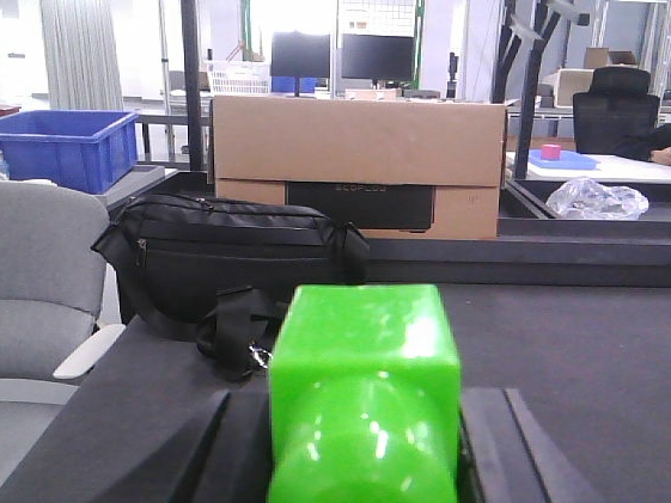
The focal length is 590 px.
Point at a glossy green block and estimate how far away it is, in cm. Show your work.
Location: (363, 347)
Endpoints: (271, 427), (459, 430)
Size in pixels = √((459 − 271)² + (430 − 427)²) = 188 px
Real size ≈ 2.8 cm
Depth = focal length × real size ÷ size in pixels = 590 × 2.8 ÷ 188 = 8.8 cm
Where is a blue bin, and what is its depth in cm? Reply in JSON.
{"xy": [59, 147], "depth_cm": 139.8}
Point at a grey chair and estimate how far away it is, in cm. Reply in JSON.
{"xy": [34, 275], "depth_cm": 116.2}
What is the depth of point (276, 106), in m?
0.884
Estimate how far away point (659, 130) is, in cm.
237.6
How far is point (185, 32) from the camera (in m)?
1.708
